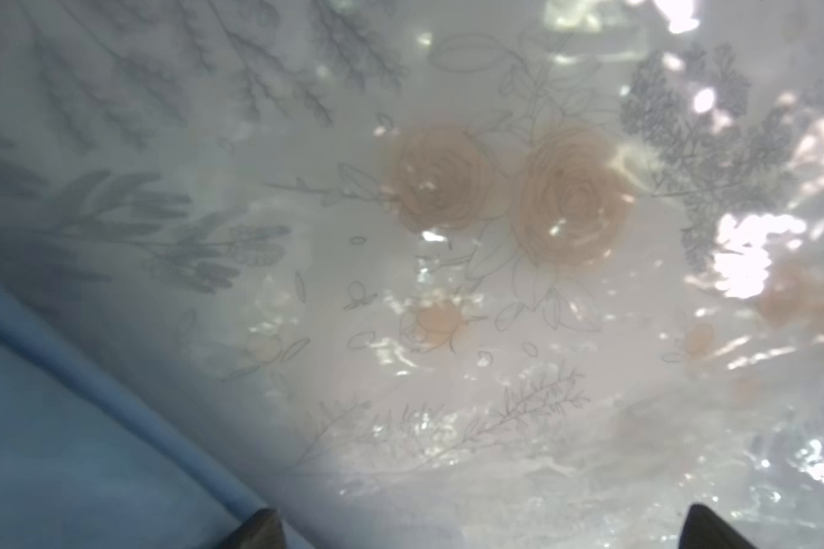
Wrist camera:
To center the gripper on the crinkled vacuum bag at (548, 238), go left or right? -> Right.
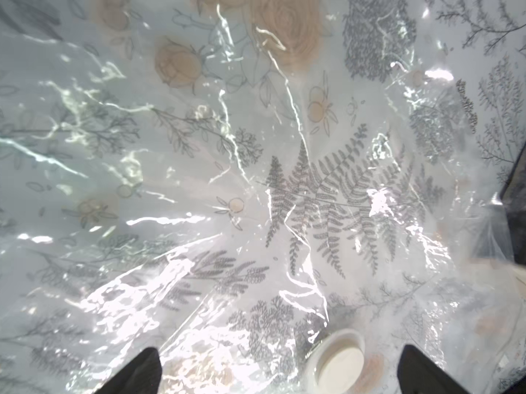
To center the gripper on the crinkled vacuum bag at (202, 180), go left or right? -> Left.
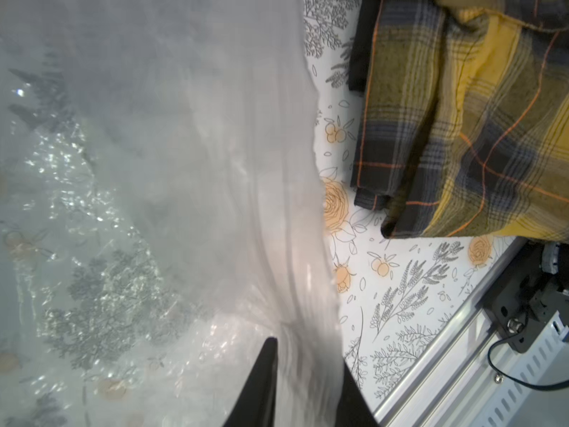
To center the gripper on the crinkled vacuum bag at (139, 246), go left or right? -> Left.
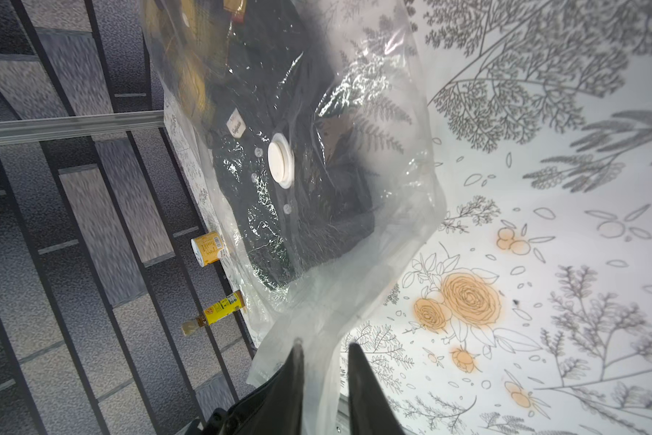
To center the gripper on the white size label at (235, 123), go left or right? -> Left.
